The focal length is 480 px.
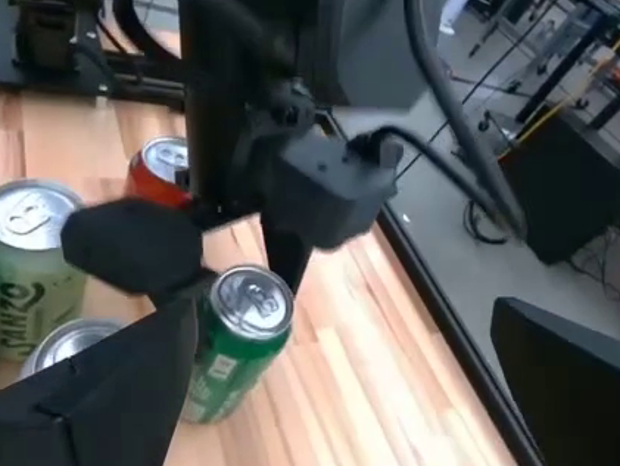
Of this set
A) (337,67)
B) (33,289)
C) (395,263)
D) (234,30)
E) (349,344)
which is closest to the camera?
(337,67)

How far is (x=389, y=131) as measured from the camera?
246 mm

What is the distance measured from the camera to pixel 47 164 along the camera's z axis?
45.4cm

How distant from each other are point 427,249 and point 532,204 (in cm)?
71.8

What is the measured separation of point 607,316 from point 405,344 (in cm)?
236.0

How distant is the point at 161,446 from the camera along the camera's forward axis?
8.6 centimetres

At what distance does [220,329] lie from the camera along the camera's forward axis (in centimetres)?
27.6

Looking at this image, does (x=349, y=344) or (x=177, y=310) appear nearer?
(x=177, y=310)

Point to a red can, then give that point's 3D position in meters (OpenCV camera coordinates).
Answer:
[155,171], at (-0.108, -0.043, 0.333)

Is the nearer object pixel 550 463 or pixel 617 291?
pixel 550 463

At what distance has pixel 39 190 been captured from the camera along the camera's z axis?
0.278 m

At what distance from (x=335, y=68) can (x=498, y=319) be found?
10.4cm

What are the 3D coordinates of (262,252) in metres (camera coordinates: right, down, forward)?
(-0.049, 0.021, 0.499)

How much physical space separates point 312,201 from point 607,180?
2.368 m

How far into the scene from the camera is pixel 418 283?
1.852 ft

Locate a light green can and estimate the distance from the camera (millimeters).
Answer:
(22, 267), 257 millimeters

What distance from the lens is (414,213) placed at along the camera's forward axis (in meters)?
2.270

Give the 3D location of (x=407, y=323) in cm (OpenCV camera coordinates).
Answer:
(10.6, 9.8, 52.1)

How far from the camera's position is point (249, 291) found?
29.2cm
